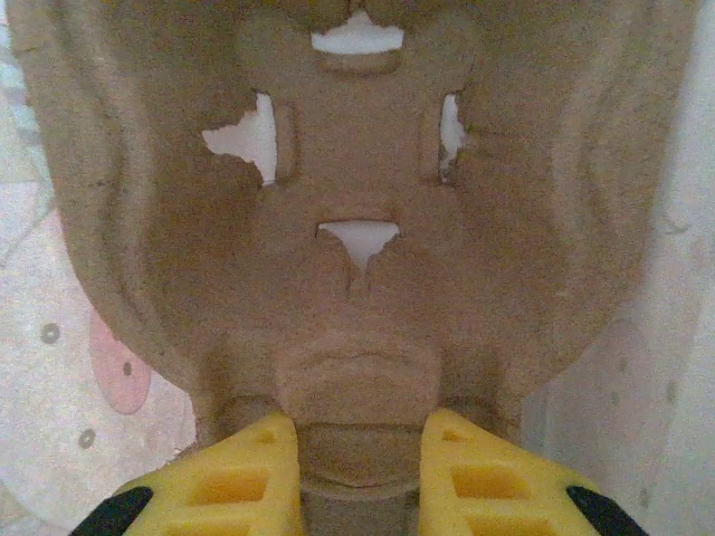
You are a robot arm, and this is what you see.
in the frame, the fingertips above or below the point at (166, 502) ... above
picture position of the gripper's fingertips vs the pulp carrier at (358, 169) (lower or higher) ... lower
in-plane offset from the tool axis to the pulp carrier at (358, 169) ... left 0.0 inches; up 1.9 inches
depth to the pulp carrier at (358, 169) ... 4.4 inches
